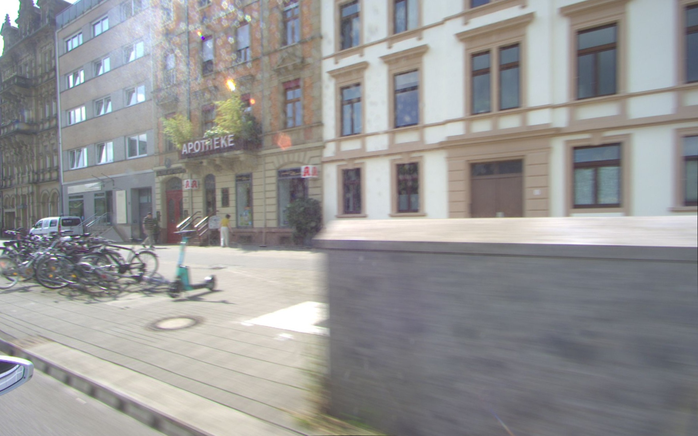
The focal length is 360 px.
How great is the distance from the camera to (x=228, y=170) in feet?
63.2

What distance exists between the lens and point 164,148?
2200 centimetres

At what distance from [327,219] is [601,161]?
10263 mm

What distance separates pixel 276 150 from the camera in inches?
677

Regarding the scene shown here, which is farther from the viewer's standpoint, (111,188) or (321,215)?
(111,188)

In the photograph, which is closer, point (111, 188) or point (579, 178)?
point (579, 178)

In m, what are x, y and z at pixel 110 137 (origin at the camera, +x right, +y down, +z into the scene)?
(-17.24, -6.05, 25.78)

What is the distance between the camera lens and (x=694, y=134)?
9.76m

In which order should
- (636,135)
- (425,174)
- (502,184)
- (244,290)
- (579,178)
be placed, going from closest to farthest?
(244,290) < (636,135) < (579,178) < (502,184) < (425,174)

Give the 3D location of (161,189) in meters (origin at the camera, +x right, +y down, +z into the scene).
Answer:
(-11.76, -2.10, 22.32)

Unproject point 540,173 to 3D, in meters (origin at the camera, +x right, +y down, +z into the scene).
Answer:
(6.17, -1.58, 11.52)

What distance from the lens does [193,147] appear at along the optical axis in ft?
62.3

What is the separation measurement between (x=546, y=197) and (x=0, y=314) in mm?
13362

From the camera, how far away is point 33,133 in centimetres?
3179

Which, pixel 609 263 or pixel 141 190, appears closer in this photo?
pixel 609 263

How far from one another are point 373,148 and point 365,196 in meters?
1.96

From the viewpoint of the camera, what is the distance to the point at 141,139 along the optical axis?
24.4 metres

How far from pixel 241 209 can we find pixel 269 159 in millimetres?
3387

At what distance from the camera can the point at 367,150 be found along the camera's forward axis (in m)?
14.9

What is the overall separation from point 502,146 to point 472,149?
99cm

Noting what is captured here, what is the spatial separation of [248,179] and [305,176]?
4.50m

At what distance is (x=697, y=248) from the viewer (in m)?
1.54

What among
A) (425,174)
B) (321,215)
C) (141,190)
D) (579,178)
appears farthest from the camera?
(141,190)
